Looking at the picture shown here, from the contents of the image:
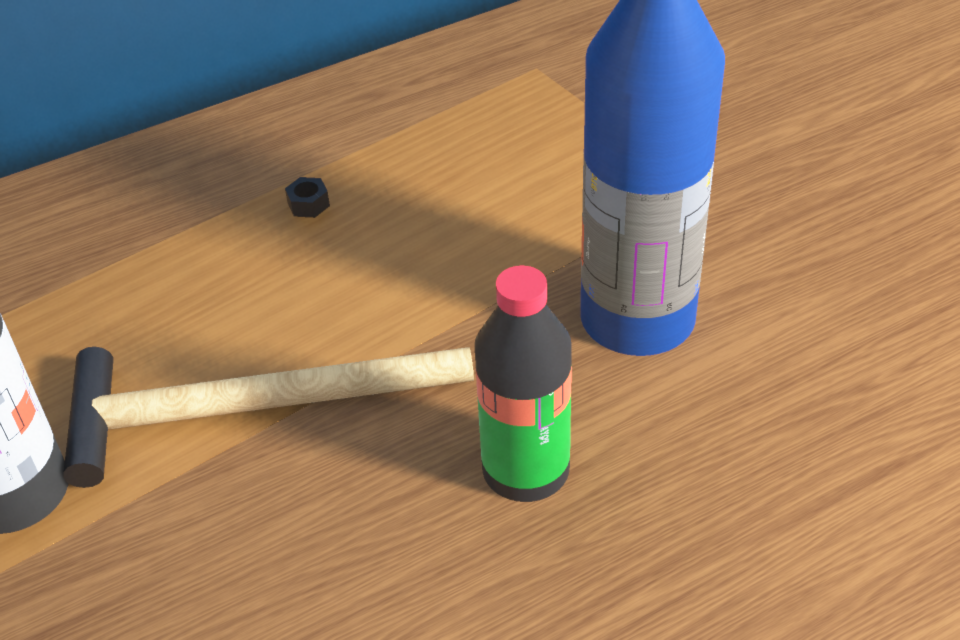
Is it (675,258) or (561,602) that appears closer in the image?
(561,602)

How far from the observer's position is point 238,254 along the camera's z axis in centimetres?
104.3

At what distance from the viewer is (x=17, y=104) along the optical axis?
54.99 inches

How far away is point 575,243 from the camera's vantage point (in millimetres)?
1035

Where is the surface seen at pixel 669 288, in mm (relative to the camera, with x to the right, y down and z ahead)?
(134, -22, 901)

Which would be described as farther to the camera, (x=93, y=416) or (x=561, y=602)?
(x=93, y=416)

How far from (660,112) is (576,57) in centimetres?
45.0

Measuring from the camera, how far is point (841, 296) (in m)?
0.981

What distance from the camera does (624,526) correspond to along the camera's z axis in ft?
2.757

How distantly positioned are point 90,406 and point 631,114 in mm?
427

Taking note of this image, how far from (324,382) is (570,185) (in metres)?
0.304

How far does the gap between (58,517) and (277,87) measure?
50.1 cm

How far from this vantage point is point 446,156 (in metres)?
1.122

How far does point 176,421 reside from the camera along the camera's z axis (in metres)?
0.919

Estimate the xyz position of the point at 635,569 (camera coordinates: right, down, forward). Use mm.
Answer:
(99, 160, 817)

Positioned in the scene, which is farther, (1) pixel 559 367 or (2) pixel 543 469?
(2) pixel 543 469

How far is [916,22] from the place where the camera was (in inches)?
48.79
